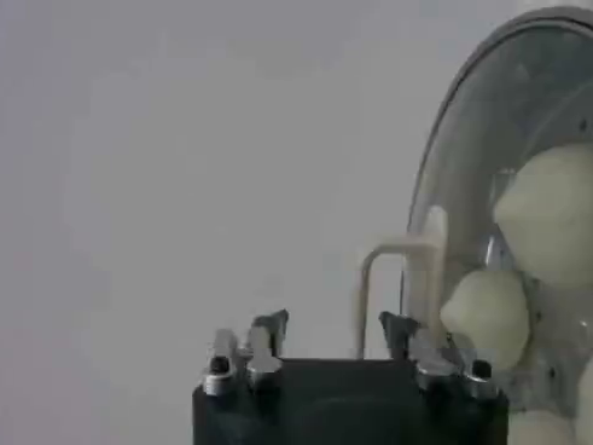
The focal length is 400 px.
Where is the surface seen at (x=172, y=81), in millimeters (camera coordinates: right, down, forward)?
(-164, -187, 540)

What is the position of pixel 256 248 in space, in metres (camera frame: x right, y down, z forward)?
(-0.054, 0.036, 0.554)

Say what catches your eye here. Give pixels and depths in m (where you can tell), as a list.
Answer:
- small bun (488,317): 0.274 m
- larger bun (570,215): 0.219 m
- steamer (565,36)

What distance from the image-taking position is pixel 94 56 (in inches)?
21.13

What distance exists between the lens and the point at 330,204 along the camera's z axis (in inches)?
21.58

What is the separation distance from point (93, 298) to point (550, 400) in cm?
53.7

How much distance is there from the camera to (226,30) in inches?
21.13

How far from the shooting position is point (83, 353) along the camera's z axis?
560 millimetres

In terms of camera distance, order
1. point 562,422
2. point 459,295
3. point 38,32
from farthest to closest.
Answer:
point 38,32
point 459,295
point 562,422

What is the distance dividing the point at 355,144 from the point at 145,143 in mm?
282

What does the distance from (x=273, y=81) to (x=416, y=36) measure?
0.203 m

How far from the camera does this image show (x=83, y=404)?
56.4 centimetres

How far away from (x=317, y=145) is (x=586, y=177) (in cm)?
36.4

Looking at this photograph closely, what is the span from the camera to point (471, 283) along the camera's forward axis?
0.965 feet

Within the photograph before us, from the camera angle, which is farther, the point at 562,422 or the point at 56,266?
the point at 56,266

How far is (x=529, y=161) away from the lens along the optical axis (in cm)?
25.5

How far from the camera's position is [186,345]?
560 mm

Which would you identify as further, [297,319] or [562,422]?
[297,319]
